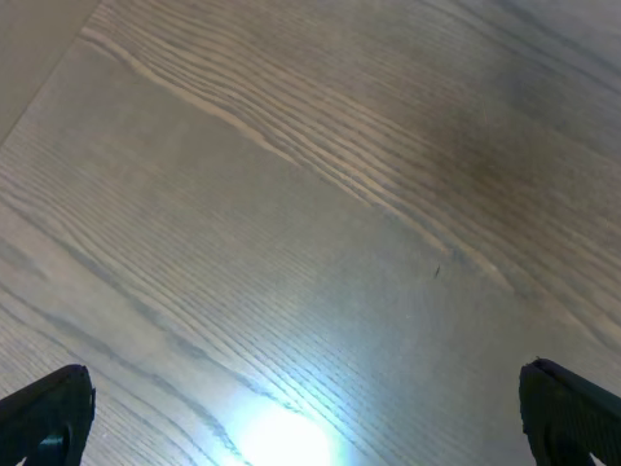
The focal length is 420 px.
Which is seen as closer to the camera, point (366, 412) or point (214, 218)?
point (366, 412)

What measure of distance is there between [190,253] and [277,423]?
0.17m

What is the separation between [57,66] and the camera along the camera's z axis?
1.495ft

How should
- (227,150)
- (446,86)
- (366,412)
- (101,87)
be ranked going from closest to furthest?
(366,412), (446,86), (227,150), (101,87)

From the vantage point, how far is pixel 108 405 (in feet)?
1.28

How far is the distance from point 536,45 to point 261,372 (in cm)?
38.0

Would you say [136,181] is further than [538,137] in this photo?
Yes

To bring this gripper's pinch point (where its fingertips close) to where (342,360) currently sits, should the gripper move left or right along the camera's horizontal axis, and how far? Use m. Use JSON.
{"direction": "right", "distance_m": 0.026}

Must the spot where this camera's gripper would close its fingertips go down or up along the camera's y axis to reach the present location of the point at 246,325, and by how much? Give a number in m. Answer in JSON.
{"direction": "down", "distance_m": 0.049}

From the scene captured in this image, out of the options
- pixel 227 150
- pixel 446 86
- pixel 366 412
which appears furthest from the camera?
pixel 227 150

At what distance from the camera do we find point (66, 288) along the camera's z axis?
1.364 ft

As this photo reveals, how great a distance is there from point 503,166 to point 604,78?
0.12m

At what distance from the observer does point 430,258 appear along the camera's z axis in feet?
1.18

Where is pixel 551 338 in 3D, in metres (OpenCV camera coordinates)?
(0.196, 0.086, 0.334)

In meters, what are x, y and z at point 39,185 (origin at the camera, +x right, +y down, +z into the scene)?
(-0.281, -0.049, 0.438)

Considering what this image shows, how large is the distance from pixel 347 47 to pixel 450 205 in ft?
0.59

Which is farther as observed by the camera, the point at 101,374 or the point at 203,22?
the point at 203,22

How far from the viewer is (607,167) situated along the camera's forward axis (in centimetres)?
34.5

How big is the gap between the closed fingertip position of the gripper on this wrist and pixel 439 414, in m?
0.29

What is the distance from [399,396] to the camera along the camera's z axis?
0.35m

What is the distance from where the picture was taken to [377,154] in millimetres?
381

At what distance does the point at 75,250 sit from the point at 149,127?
0.468 feet

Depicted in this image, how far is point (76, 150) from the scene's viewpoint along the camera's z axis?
436 millimetres

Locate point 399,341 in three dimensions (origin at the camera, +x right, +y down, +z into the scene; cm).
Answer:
(7.5, 9.2, 35.5)

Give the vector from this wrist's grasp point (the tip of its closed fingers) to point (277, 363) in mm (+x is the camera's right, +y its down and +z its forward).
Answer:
(-30, 80, 275)

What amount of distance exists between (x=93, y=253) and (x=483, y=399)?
38.1 centimetres

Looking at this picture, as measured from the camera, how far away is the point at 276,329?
374 mm
